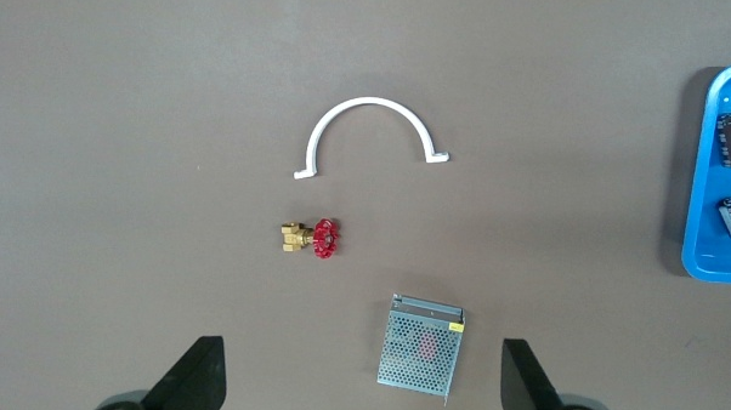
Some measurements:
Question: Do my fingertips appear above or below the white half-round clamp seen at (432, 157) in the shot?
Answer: below

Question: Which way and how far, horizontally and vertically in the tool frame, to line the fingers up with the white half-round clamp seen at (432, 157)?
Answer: right 0.060 metres, up 0.062 metres

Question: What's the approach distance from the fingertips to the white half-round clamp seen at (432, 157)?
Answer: 0.430 metres

